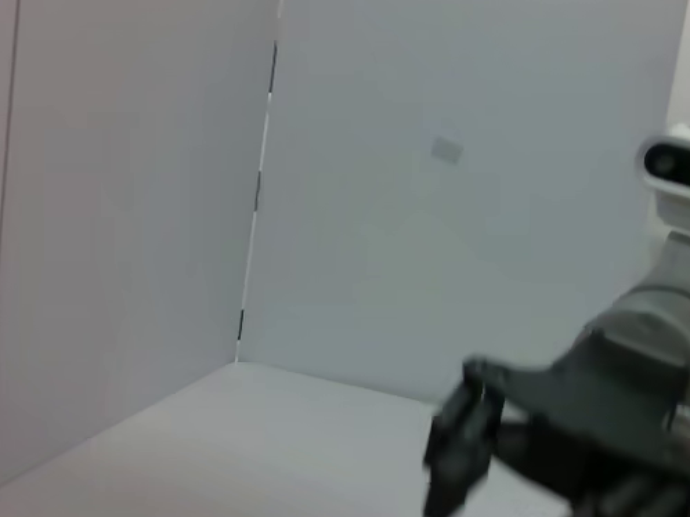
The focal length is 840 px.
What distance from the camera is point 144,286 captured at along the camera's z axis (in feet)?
2.395

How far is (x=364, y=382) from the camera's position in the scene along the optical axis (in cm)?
91.6

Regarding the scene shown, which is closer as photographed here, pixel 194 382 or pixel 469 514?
pixel 469 514

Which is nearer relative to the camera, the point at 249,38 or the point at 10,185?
the point at 10,185

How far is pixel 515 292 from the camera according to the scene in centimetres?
86.3

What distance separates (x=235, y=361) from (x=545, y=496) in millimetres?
391

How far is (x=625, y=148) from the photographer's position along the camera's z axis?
2.701 feet

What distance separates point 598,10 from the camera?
82.0 cm

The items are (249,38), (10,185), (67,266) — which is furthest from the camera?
(249,38)

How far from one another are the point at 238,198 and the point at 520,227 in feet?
0.967

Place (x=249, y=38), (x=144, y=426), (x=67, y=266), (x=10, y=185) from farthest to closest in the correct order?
1. (x=249, y=38)
2. (x=144, y=426)
3. (x=67, y=266)
4. (x=10, y=185)

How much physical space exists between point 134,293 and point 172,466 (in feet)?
0.492

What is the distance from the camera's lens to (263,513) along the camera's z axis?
0.603 meters

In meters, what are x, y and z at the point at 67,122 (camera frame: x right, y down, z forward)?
(-0.194, -0.095, 0.589)

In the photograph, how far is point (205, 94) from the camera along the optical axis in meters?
0.778

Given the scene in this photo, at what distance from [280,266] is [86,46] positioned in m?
0.386

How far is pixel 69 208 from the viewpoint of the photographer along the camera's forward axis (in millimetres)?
610

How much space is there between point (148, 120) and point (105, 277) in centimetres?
13.3

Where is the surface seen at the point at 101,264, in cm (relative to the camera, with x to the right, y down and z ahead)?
(-19.0, 0.5, 66.2)

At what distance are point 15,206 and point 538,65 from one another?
52.2cm

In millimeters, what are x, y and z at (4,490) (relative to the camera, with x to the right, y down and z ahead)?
(-233, 159, 586)

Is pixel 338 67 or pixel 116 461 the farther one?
pixel 338 67

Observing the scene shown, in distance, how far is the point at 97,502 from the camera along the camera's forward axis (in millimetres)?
588
